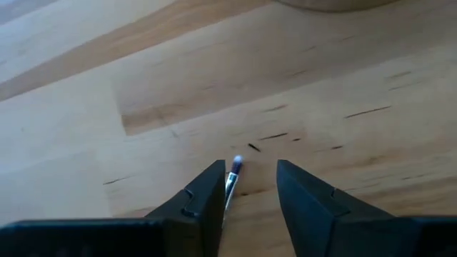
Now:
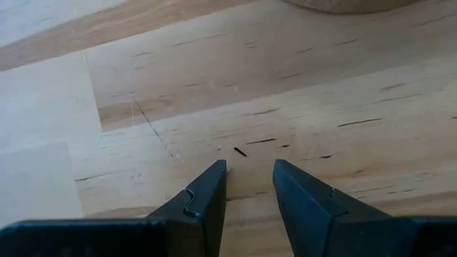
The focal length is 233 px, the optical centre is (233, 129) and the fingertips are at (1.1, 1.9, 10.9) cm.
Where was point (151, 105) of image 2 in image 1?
[168, 109]
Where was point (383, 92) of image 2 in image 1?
[389, 81]
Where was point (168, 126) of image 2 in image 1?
[186, 127]
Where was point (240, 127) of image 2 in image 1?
[252, 124]
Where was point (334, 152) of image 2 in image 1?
[345, 142]
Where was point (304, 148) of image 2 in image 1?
[315, 141]
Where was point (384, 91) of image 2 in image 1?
[390, 80]
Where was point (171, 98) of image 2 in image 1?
[185, 102]
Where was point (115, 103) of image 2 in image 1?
[136, 109]
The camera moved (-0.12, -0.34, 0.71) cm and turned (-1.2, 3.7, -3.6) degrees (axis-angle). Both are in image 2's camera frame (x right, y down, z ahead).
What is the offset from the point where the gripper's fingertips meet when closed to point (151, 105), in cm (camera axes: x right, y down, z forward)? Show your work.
Match in image 1: (168, 109)
Lens distortion: small
Without the rotation = (168, 109) rotated by (1.2, -3.7, 3.6) degrees = (153, 99)
Shift in y = 99 - 105 = -6 px, too small to triangulate
Depth: about 11.4 cm
Right of the camera = (x - centre x) * depth / focal length = (151 - 233) * 11.4 / 233 = -4.0 cm
Down from the camera = (y - centre y) * depth / focal length = (105 - 129) * 11.4 / 233 = -1.2 cm
Offset = (right, down, depth) - fingertips = (-4.0, -1.2, 11.4) - (1.1, 1.9, 10.9) = (-5.1, -3.1, 0.5) cm
Between the fingers? no
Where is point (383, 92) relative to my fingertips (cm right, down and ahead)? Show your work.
Match in image 1: (389, 81)
Lens distortion: small
Without the rotation = (389, 81) rotated by (1.2, -3.7, 3.6) degrees = (371, 87)
Shift in x = 371 - 383 = -12 px
Pixels from centre = 371 - 233 = 138 px
Depth = (focal length * move right - pixels from centre * move ahead) / shift = (233 * (-0.12) - 138 * 0.71) / (-12) = (-27.96 - 97.98) / (-12) = -125.94 / (-12) = 10.5 cm
Right of the camera = (x - centre x) * depth / focal length = (383 - 233) * 10.5 / 233 = 6.8 cm
Down from the camera = (y - centre y) * depth / focal length = (92 - 129) * 10.5 / 233 = -1.7 cm
Offset = (right, down, depth) - fingertips = (6.8, -1.7, 10.5) - (1.1, 1.9, 10.9) = (5.7, -3.6, -0.4) cm
Between the fingers? no
